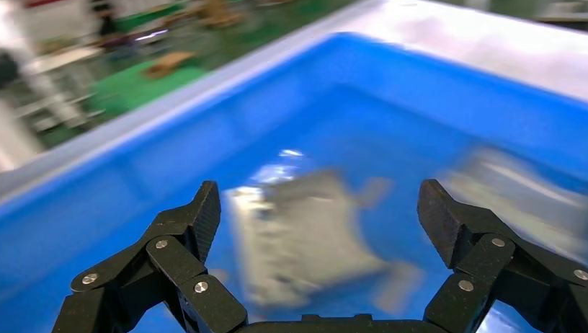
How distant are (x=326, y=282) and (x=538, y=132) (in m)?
0.267

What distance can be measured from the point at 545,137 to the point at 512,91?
5.6 cm

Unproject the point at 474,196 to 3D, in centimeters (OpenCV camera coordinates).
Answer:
(17.6, 2.9, 30.3)

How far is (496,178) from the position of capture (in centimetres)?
31.6

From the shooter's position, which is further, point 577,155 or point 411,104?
point 411,104

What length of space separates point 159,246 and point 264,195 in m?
0.230

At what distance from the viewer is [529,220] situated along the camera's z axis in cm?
27.6

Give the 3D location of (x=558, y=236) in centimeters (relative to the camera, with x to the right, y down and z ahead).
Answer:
(22.3, 6.0, 26.0)

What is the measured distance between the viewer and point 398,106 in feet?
1.392

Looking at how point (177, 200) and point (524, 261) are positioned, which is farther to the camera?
point (177, 200)

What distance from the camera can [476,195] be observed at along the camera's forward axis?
0.303 m

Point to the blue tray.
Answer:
(207, 136)

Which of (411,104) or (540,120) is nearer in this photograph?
(540,120)

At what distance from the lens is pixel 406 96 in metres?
0.412

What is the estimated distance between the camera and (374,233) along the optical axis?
285 millimetres

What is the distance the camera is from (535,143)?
322 mm

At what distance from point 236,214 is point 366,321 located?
25.8 centimetres

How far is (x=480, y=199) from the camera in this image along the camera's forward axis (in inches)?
11.81
